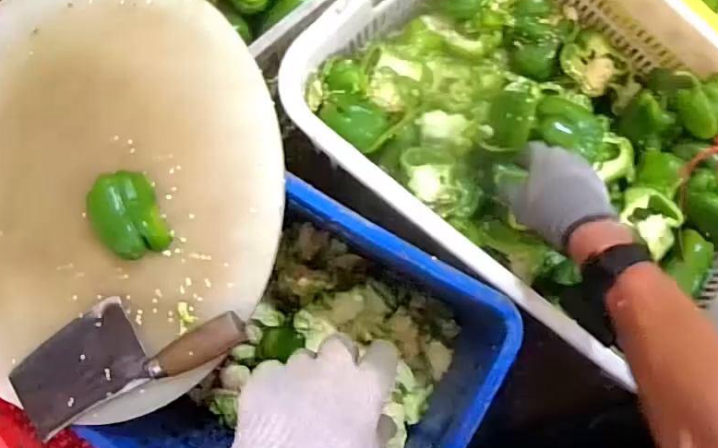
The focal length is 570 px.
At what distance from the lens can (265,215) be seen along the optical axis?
52.2cm

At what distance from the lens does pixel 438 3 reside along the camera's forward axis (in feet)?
2.304

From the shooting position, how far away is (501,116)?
0.661 m

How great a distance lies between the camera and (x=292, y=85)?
1.822 feet

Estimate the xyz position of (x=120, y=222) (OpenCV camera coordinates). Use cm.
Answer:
(-22.2, 0.6, 49.2)

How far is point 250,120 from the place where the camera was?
0.535 meters

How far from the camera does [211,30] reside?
54.2 cm

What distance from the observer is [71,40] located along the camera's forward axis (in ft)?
1.754

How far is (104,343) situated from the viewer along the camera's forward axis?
49.3 cm

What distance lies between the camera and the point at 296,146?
2.656 ft

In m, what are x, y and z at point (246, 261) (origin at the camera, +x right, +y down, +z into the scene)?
(-0.103, 0.036, 0.515)

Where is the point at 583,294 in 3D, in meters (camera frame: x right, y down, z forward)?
(0.196, 0.067, 0.475)
